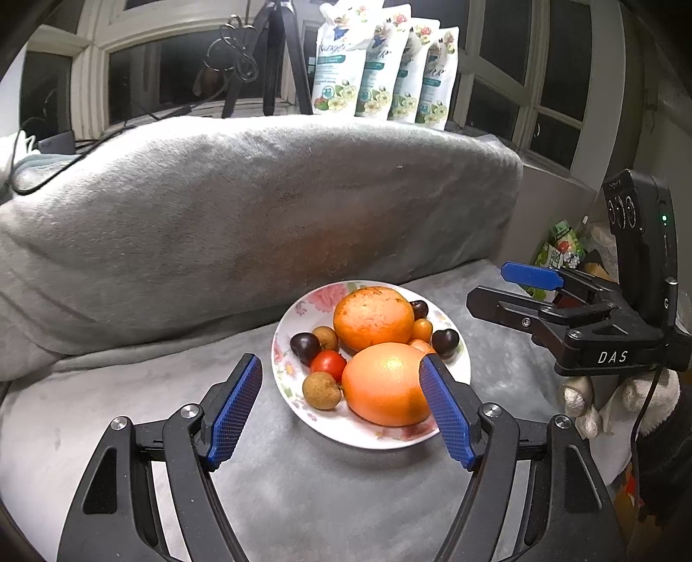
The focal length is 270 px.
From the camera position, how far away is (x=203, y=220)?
165 millimetres

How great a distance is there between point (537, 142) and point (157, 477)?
2.269m

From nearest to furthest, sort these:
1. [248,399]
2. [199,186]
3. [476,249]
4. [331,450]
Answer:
[248,399], [199,186], [331,450], [476,249]

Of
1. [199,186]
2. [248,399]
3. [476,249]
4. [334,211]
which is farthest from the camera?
[476,249]

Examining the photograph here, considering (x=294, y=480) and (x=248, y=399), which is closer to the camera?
(x=248, y=399)

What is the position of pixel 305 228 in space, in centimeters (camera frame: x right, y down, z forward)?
(-2.9, -4.8, 21.4)

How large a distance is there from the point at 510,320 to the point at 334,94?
0.375 m

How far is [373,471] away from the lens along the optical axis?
0.167 metres

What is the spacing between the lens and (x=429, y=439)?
0.188m

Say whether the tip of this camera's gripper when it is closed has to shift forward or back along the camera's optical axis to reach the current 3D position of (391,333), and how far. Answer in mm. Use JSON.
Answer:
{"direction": "forward", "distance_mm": 79}

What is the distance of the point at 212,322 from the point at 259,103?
2.712 feet

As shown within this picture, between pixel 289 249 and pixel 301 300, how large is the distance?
5.8 cm

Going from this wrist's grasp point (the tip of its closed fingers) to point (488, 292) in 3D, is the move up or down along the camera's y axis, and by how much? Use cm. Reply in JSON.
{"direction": "up", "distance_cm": 3.2}

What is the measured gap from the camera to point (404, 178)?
0.779 ft

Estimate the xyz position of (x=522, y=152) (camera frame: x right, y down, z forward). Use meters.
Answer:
(1.298, -0.962, 1.395)

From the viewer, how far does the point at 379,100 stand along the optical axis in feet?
1.137

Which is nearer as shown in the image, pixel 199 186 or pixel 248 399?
pixel 248 399

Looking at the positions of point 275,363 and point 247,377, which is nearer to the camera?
point 247,377

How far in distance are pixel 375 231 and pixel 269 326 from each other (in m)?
0.146

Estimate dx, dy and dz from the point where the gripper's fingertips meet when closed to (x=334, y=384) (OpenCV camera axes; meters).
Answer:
(-0.004, 0.036, 0.054)

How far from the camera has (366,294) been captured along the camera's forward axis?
22.8 cm

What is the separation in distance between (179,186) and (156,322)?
0.129 m

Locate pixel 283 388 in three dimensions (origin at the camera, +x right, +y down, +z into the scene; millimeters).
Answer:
(-43, 76, 186)

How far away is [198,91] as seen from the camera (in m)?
0.618

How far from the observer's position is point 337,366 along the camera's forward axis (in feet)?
0.684

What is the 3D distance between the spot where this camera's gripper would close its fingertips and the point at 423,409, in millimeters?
81

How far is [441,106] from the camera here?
0.379 meters
